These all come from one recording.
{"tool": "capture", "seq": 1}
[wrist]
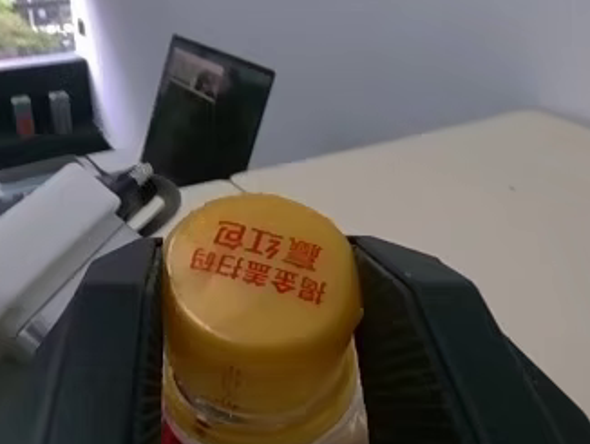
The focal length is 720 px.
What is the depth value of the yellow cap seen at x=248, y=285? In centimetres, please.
8.9 centimetres.
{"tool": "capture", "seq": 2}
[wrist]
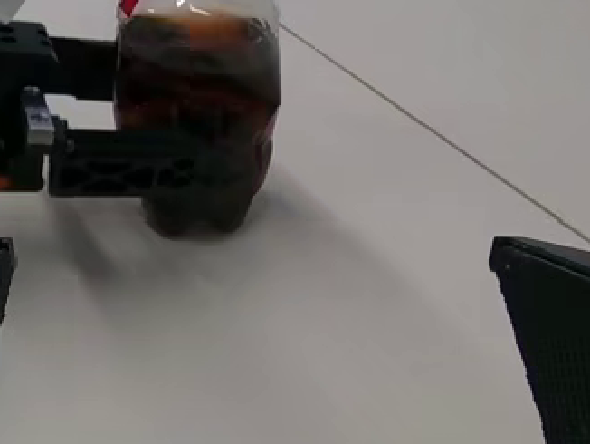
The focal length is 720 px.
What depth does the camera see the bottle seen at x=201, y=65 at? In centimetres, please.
26.5 centimetres.
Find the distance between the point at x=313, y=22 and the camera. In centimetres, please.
50.7 centimetres.
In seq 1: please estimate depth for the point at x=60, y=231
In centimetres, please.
12.0 centimetres.
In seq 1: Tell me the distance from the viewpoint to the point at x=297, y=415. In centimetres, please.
9.6 centimetres.
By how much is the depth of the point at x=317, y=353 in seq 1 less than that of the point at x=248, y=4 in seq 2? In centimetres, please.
18.1 centimetres.
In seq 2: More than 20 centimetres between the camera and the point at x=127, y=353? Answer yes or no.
Yes.
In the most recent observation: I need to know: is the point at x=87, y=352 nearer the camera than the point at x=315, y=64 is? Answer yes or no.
Yes.
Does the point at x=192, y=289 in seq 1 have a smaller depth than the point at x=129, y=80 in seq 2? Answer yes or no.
Yes.
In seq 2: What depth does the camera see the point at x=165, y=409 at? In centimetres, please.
24.8 centimetres.
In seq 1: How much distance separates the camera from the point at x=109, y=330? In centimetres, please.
6.9 centimetres.
